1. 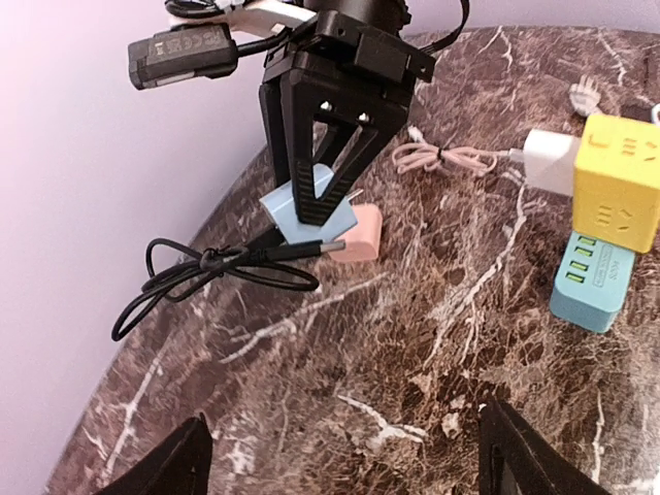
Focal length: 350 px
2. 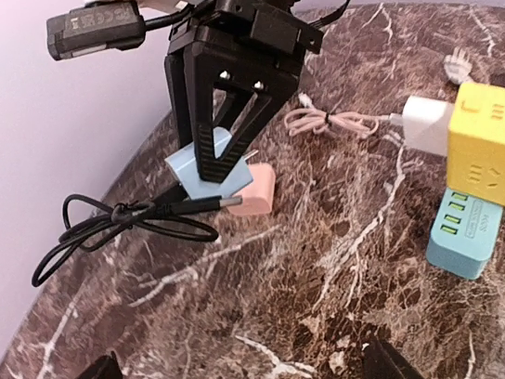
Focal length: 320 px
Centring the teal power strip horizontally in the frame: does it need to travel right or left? Left
